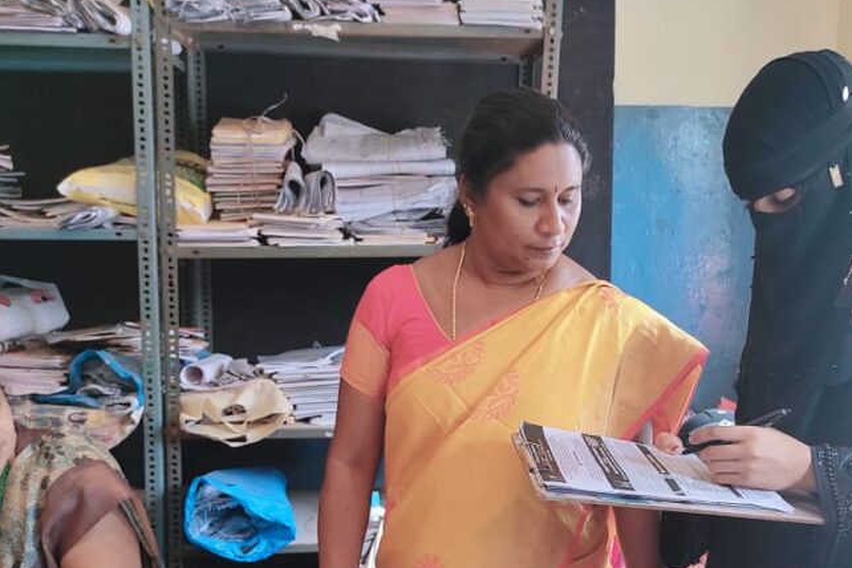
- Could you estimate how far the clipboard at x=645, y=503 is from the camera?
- 2.6 ft or so.
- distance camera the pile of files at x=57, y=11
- 5.4 ft or so.
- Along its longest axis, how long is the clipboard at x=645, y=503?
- I'd put the clipboard at x=645, y=503 at 0.9 ft.
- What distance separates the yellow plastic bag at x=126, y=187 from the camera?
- Somewhere near 5.7 ft.
